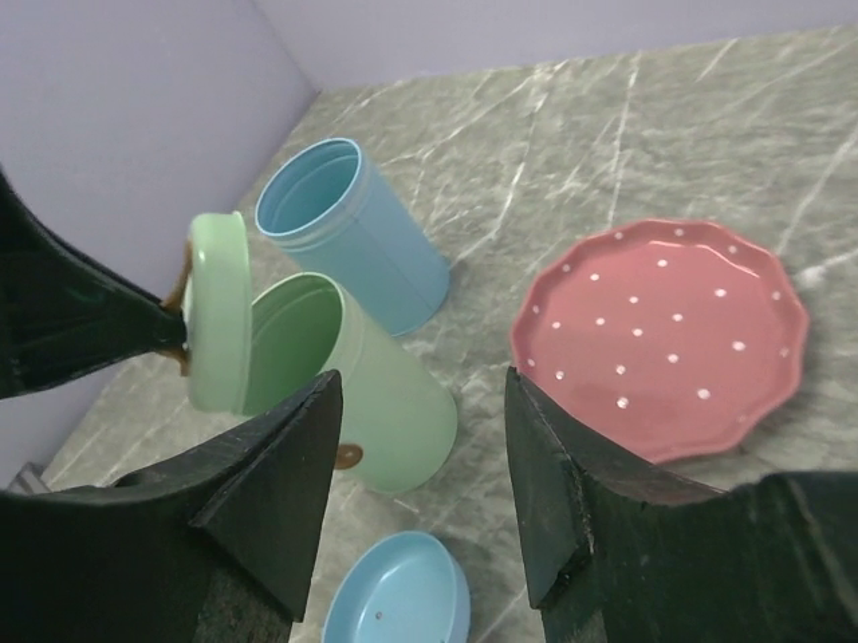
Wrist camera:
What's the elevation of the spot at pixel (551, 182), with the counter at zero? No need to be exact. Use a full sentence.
The spot at pixel (551, 182) is 0 inches above the counter.
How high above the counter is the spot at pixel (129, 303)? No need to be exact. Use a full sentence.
Relative to the counter, the height of the spot at pixel (129, 303) is 10 inches.
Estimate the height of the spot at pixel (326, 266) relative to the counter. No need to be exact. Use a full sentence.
Measured up from the counter, the spot at pixel (326, 266) is at 4 inches.
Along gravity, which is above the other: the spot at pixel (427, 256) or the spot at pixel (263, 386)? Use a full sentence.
The one that's higher is the spot at pixel (263, 386).
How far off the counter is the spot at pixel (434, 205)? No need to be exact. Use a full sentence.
Measured up from the counter, the spot at pixel (434, 205) is at 0 inches.
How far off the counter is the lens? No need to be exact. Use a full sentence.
The camera is 14 inches above the counter.
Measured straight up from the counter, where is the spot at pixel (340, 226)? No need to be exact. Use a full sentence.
Relative to the counter, the height of the spot at pixel (340, 226) is 6 inches.
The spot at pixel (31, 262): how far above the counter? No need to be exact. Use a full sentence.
Relative to the counter, the height of the spot at pixel (31, 262) is 11 inches.
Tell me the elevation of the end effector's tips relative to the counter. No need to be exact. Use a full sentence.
The tool tip's height over the counter is 10 inches.
